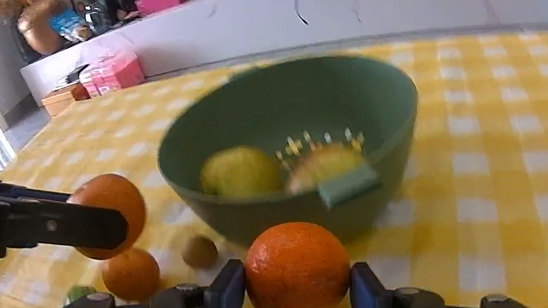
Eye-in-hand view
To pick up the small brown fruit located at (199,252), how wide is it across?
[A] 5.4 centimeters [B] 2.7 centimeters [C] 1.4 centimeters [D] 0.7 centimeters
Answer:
B
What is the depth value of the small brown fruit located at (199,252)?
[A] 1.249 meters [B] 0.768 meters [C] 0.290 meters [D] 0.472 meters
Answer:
C
